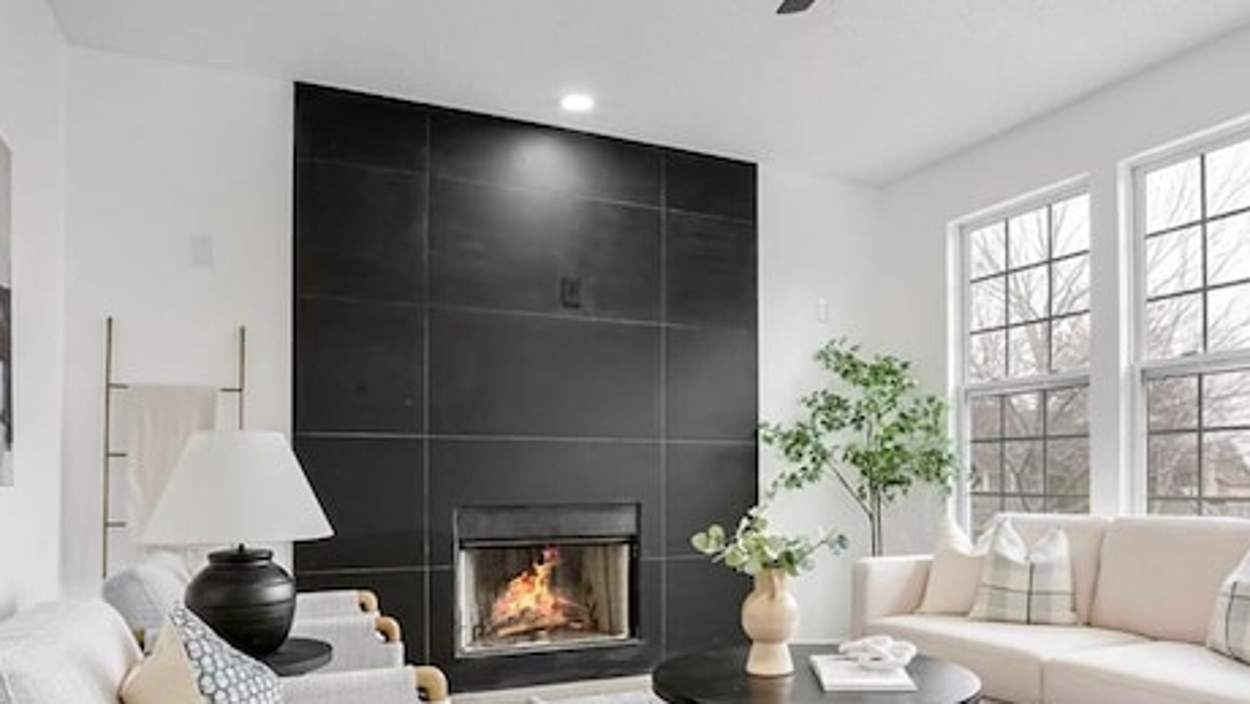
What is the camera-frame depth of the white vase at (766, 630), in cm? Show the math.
Opposite edges: (769, 569), (769, 678)
Actual size across the view ~ 32.9 cm
Size in the image = 678 - 569 = 109 px
Focal length ~ 910 px
Distance from the camera = focal length * actual size / size in the image = 910 * 32.9 / 109 = 274.7 cm
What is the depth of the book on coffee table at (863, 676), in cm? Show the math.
Opposite edges: (813, 673), (910, 675)
Actual size across the view ~ 27.6 cm
Size in the image = sqrt((910 - 813)**2 + (675 - 673)**2) = 97 px
Distance from the camera = focal length * actual size / size in the image = 910 * 27.6 / 97 = 258.9 cm
